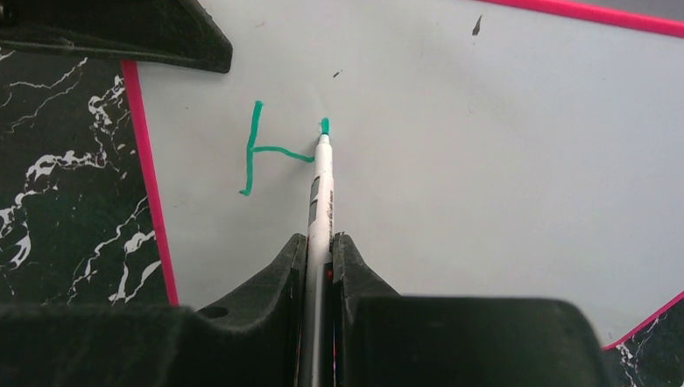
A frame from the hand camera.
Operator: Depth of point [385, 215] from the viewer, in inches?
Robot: About 9.0 in.
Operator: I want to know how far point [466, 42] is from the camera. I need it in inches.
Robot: About 6.4 in.
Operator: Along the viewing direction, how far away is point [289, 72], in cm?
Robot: About 16.6 cm.
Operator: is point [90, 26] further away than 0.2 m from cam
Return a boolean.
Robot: False
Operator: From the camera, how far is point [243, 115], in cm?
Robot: About 17.8 cm.
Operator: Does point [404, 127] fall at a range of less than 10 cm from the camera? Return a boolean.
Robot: False
